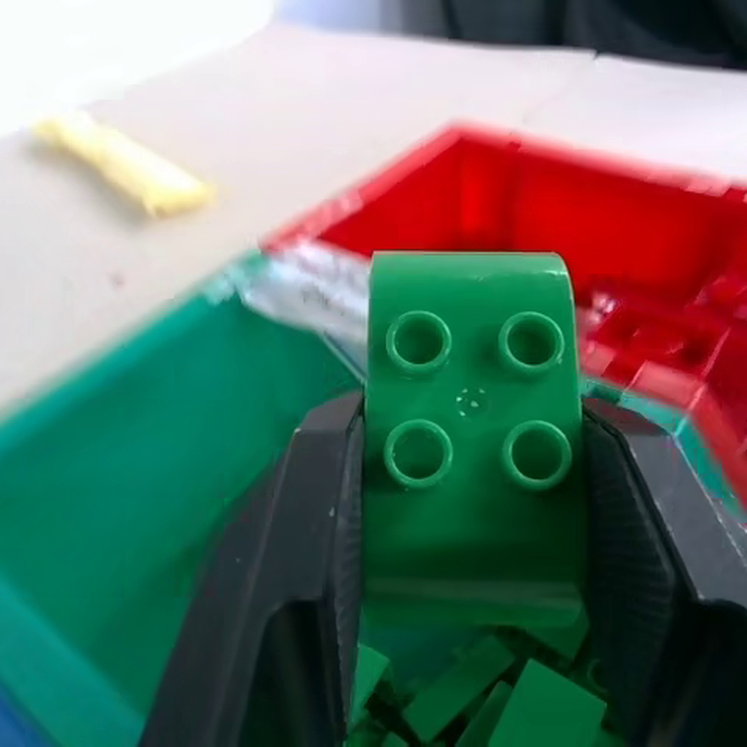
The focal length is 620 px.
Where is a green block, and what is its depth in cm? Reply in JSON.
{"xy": [473, 416], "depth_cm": 8.8}
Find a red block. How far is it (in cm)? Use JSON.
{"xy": [715, 307], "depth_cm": 23.0}
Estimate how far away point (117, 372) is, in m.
0.17
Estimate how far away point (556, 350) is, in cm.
8.9
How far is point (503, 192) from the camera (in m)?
0.28
